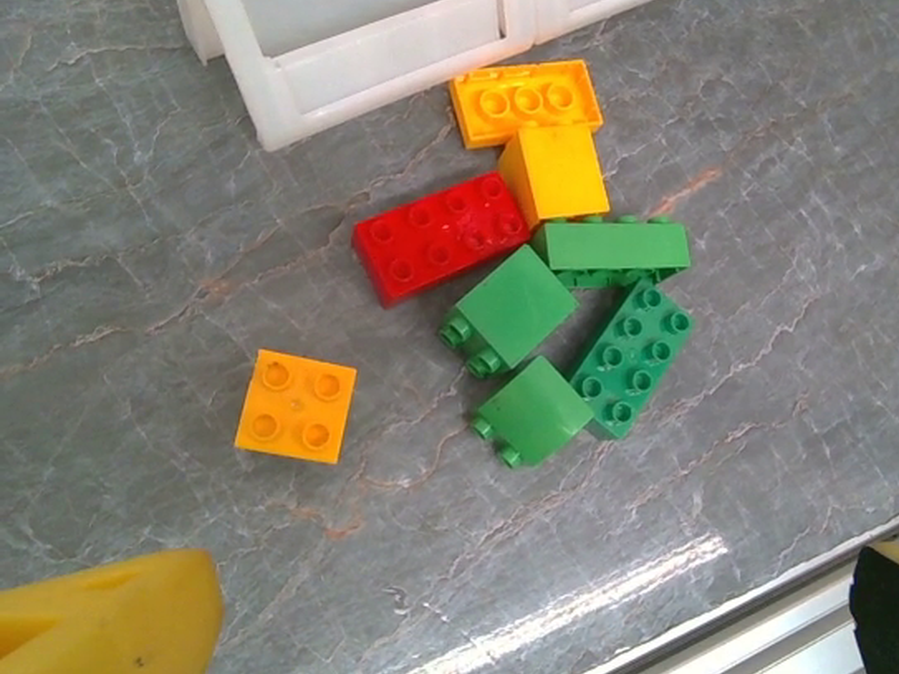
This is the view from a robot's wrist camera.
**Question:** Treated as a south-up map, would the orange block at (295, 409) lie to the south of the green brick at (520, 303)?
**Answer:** no

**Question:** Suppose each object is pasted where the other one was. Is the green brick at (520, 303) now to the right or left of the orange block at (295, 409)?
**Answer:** left

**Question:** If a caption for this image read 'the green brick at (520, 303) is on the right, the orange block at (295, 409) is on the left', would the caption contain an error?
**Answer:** no

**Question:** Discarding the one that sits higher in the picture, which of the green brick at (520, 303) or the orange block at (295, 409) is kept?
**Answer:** the orange block

